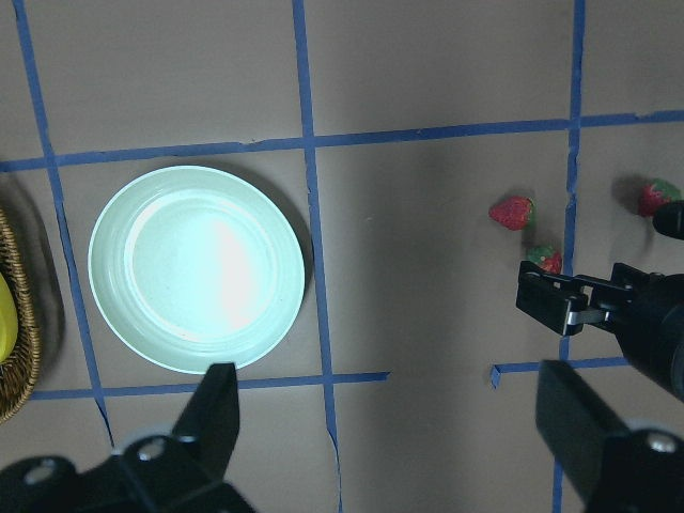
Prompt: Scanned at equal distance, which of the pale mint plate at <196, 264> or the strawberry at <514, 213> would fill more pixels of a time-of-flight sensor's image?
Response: the pale mint plate

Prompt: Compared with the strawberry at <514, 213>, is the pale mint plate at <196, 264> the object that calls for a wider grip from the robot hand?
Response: yes

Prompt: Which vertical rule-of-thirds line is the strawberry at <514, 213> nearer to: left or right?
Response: right

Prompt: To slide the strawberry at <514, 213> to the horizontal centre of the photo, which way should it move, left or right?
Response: left

